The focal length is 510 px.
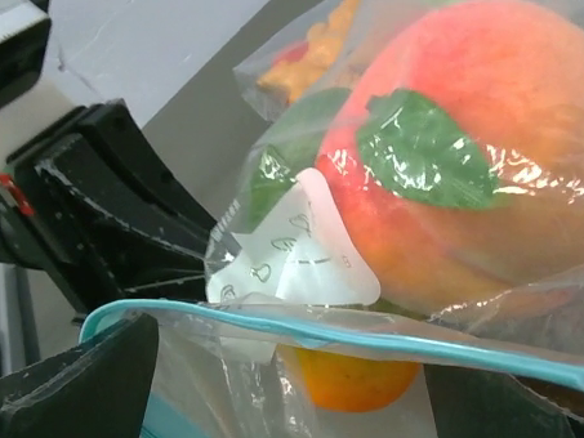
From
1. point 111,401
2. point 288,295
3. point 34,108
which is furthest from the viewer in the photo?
point 34,108

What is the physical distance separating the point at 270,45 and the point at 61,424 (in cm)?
40.0

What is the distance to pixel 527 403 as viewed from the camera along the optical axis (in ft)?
0.262

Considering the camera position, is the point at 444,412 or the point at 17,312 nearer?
the point at 444,412

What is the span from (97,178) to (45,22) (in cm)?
6.3

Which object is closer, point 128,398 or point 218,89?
point 128,398

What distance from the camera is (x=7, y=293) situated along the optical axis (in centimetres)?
63.0

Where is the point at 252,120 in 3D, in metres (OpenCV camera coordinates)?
(-0.042, -0.103, 0.542)

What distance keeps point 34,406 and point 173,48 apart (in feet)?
2.469

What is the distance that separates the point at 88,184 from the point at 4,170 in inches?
1.28

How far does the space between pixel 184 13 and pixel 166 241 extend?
61.9 cm

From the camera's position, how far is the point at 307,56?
0.412 m

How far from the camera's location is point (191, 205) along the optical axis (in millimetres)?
244

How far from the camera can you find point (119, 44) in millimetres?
729

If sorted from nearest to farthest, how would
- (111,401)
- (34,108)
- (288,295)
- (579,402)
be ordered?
(579,402)
(111,401)
(288,295)
(34,108)

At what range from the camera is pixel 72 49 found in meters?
0.707

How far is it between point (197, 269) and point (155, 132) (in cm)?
49.0

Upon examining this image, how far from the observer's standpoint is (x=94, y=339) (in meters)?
0.113

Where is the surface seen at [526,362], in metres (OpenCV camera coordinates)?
(0.044, 0.027, 0.091)

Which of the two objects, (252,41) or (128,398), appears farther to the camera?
(252,41)

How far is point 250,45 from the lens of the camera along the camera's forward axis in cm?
67.4

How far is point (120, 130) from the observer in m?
0.234

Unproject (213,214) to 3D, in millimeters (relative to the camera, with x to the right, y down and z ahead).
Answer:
(-72, -4, 469)
